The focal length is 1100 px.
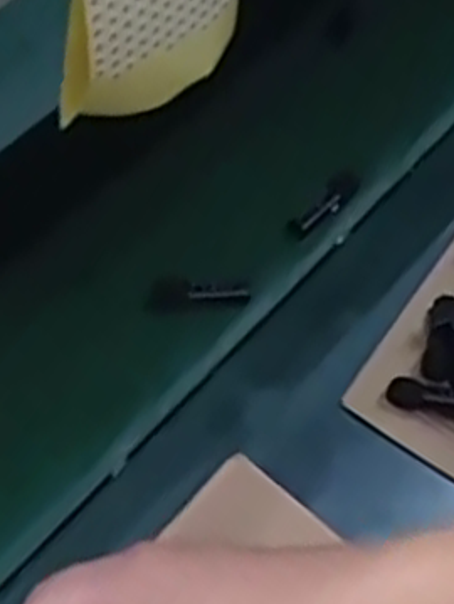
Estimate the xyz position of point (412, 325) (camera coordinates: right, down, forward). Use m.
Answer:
(0.128, 0.016, 0.766)

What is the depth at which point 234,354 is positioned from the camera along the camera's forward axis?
71.6 centimetres

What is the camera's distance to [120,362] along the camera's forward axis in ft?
2.537

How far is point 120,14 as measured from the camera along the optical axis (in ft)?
1.204

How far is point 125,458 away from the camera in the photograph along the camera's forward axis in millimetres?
696

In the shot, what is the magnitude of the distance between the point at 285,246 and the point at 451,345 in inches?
5.62

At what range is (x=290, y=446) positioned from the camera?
0.699 m

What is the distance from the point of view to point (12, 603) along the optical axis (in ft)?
2.213

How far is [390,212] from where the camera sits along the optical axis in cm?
82.2

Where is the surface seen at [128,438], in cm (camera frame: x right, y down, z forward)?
(-6.3, 8.7, 70.1)

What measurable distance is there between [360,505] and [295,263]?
0.189m

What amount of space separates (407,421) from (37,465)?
26.0cm

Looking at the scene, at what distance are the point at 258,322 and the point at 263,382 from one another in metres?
0.057

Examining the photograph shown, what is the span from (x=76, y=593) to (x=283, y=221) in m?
0.466

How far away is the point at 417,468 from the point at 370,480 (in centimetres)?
3.3

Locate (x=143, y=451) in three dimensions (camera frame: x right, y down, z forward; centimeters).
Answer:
(-5.3, 9.6, 69.9)

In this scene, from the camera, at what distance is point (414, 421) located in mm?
711

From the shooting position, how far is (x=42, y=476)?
76.9cm
